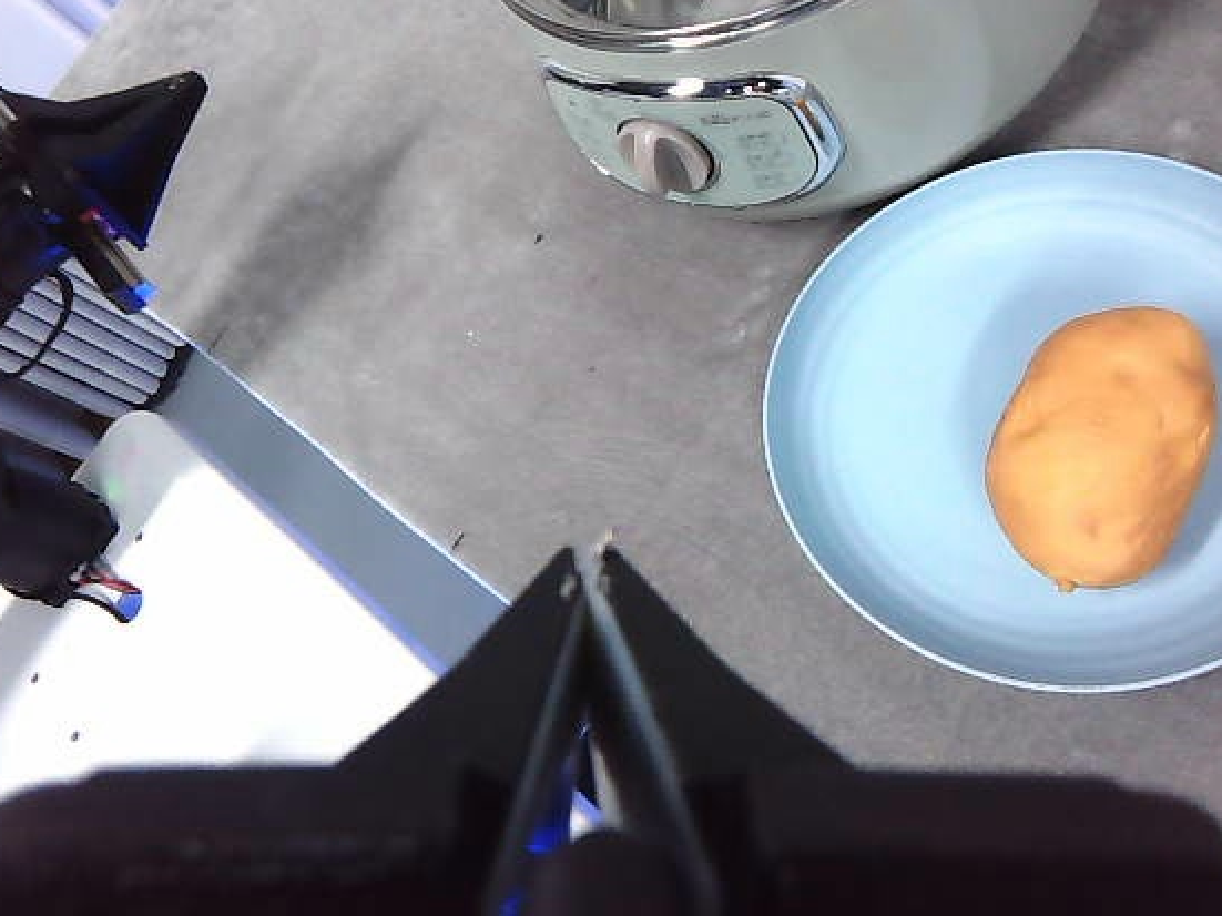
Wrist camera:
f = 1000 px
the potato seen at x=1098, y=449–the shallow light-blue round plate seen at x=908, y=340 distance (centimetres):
10.7
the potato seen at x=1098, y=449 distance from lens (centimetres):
30.7
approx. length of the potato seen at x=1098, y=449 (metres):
0.093
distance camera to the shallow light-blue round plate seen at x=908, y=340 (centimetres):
40.4
